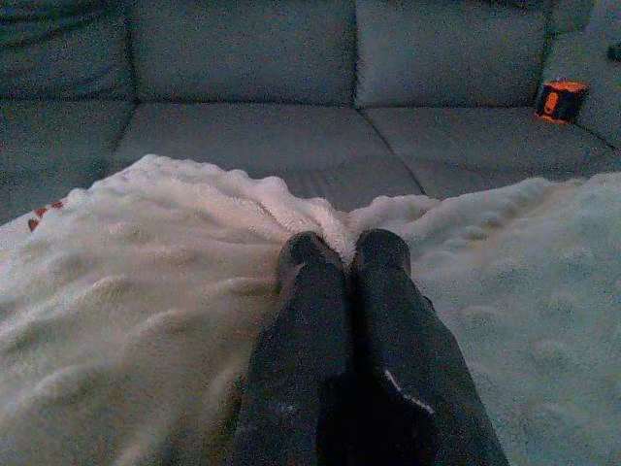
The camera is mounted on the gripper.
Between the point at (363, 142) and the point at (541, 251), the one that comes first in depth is the point at (541, 251).
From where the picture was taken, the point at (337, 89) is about 100.9 cm away.
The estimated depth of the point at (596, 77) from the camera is 100.3 cm.
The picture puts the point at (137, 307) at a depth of 8.3 cm.
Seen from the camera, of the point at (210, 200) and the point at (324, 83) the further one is the point at (324, 83).
